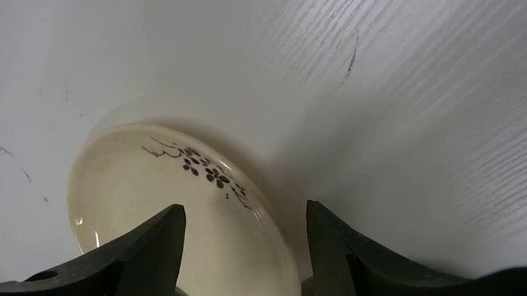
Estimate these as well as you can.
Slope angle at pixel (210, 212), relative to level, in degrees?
3
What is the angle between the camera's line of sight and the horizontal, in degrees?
60
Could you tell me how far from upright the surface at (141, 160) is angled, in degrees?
71
